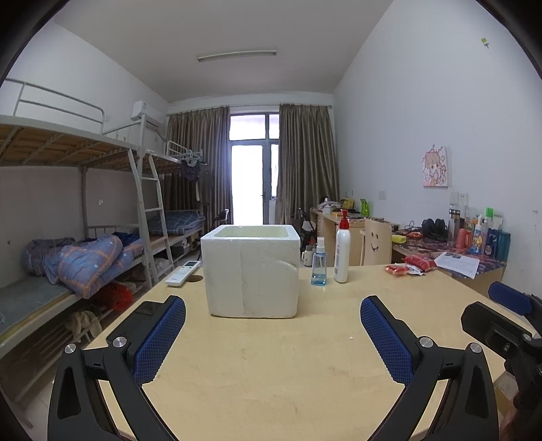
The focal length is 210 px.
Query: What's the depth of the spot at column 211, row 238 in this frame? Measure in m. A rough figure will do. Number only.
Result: 0.36
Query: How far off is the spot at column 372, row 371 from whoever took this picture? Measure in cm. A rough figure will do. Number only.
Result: 23
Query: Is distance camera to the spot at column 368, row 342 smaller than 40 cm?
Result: yes
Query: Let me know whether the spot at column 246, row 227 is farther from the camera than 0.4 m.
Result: yes
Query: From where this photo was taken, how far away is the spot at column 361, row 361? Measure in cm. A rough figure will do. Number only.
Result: 25
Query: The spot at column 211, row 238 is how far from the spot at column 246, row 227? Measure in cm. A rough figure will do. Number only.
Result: 16
